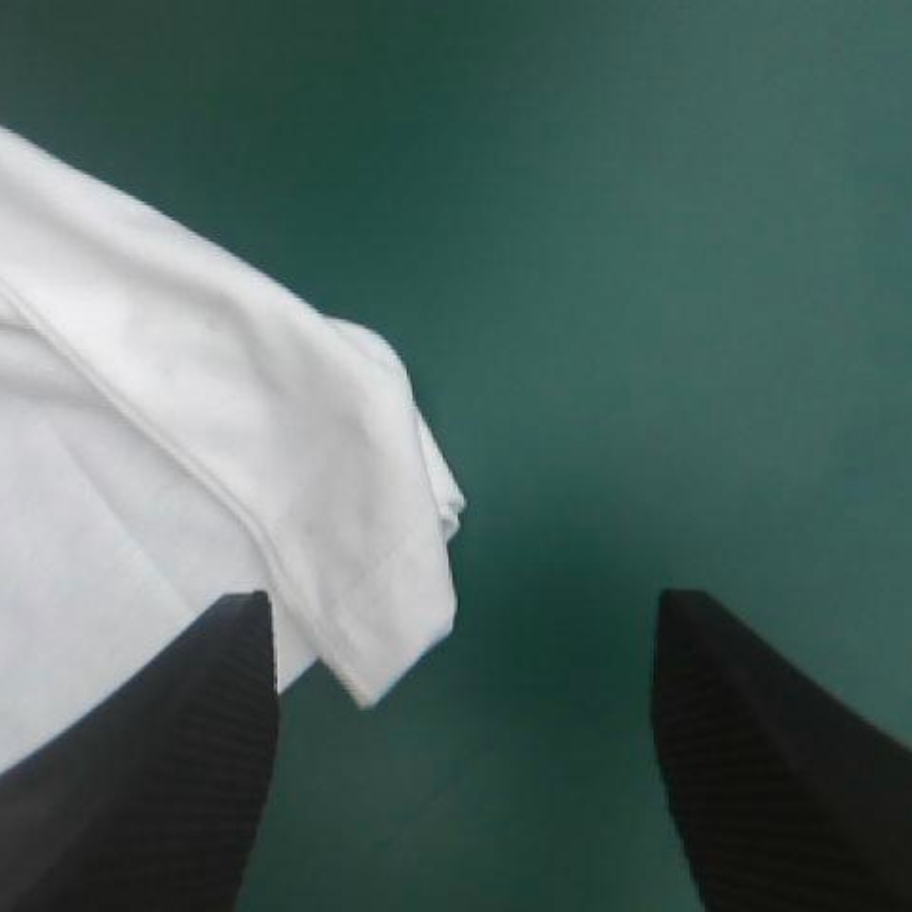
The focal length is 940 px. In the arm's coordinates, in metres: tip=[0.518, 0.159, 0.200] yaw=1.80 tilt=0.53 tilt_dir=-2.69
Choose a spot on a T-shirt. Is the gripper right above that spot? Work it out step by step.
T-shirt: at (109, 432)
Where the gripper would land: (506, 610)
Gap right in the image ≈ -0.107 m
Gap up in the image ≈ 0.044 m
Image right, in the arm's axes = (cos(yaw), sin(yaw)) = (cos(1.80), sin(1.80)) = (-0.227, 0.974)
Image up, in the arm's axes = (-sin(yaw), cos(yaw)) = (-0.974, -0.227)
Move = gap right × image right + gap up × image up = -0.107 × (-0.227, 0.974) + 0.044 × (-0.974, -0.227) = (-0.019, -0.114) m
Target = tip + move = (0.518, 0.159) + (-0.019, -0.114) = (0.499, 0.045) m
Length of the move = √((-0.019)² + (-0.114)²) = 0.116 m
Lined up (within 0.02 m)? 0.116 ≥ 0.02, so no
